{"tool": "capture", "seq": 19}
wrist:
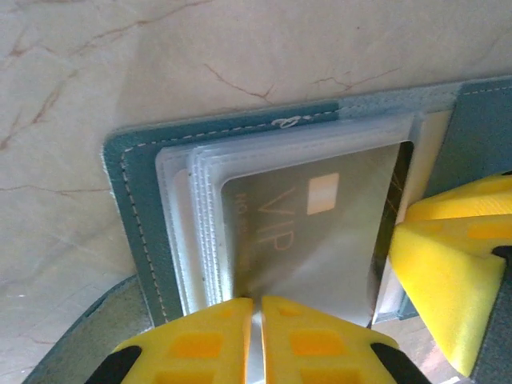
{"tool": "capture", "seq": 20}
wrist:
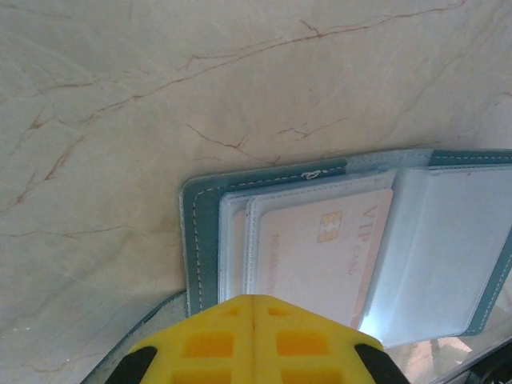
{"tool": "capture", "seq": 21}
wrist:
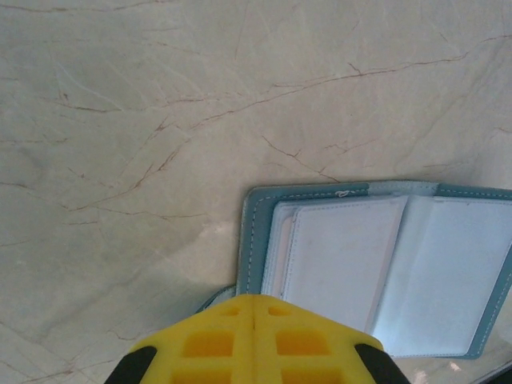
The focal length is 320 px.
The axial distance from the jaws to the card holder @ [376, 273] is 47 mm.
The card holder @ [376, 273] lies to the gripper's right.
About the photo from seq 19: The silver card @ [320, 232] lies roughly 31 mm from the fingertips.
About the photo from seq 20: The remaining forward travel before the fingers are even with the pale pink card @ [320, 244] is 23 mm.
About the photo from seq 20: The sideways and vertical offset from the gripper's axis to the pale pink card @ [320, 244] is 23 mm right and 8 mm up.
